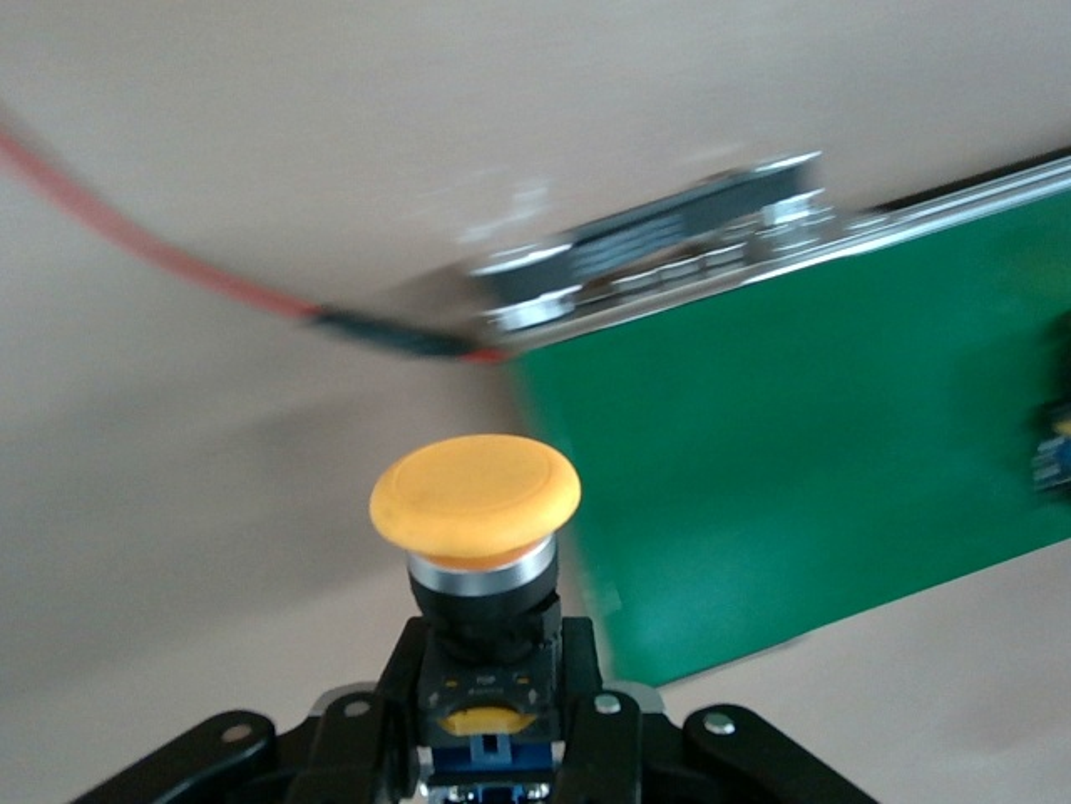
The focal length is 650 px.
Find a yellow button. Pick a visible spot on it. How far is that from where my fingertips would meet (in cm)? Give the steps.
Where the fingertips would meet: at (500, 654), depth ≈ 16.4 cm
Yellow button: at (471, 498), depth ≈ 11.1 cm
Forward = object depth - fingertip depth = 11.1 - 16.4 = -5.3 cm
Right of the fingertips ≈ -0.2 cm
Down from the fingertips ≈ -4.7 cm
Straight-line distance = √(forward² + right² + down²) = √((-5.3)² + (-0.2)² + (-4.7)²) = 7.1 cm
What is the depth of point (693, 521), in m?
0.23
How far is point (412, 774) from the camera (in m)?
0.13
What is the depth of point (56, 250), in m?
0.22
